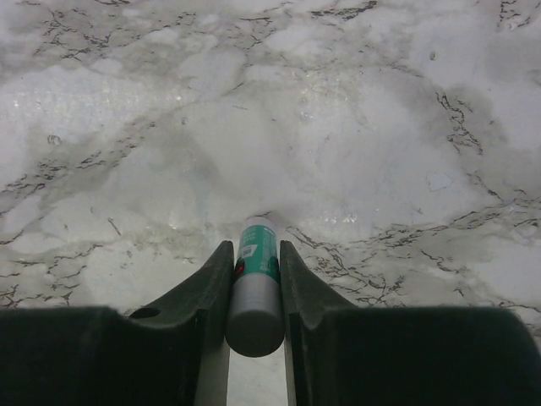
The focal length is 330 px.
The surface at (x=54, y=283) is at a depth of 18.9 cm.
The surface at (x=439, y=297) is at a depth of 20.6 cm.
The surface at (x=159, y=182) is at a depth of 17.4 cm.
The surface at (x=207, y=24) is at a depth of 15.1 cm.
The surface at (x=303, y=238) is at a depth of 18.8 cm.
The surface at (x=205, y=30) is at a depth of 15.2 cm.
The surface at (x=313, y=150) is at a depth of 17.2 cm.
